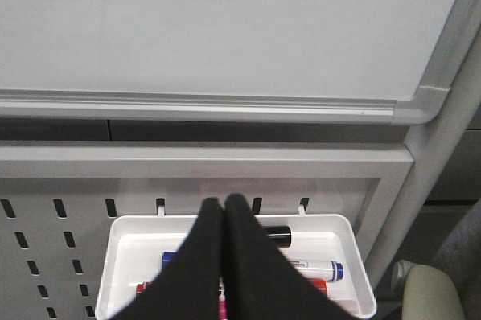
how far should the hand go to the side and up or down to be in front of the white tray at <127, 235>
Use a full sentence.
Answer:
The alignment correction needed for the white tray at <127, 235> in the gripper's own frame is 8.0 cm left and 13.3 cm down.
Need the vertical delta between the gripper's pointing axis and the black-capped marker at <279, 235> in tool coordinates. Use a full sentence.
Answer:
In the wrist view, the vertical jog that puts the tool tip in line with the black-capped marker at <279, 235> is 13.7 cm down.
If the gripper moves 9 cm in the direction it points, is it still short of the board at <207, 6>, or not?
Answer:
yes
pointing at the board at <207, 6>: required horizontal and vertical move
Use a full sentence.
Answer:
Depth aside, aligning with the board at <207, 6> needs a move of 1.0 cm left and 5.2 cm up.
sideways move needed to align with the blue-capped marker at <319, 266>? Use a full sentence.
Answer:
Lining my fingers up with the blue-capped marker at <319, 266> takes a sideways move of 7.4 cm right.
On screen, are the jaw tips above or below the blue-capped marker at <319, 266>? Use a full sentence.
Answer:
The jaw tips appear above the blue-capped marker at <319, 266> in the photo.
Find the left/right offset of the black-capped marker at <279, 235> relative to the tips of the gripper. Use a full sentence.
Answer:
For the fingers to line up with the black-capped marker at <279, 235>, the hand should shift 4.6 cm right.
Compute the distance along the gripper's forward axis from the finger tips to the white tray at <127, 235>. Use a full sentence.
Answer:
Counting only the direction the gripper points, the white tray at <127, 235> is ahead of the jaw tips by 17.3 cm.
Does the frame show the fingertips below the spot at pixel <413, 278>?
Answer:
No.
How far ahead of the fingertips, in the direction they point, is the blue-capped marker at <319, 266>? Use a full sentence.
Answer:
Only counting the approach direction, the blue-capped marker at <319, 266> is forward of the fingertip plane by 14.9 cm.
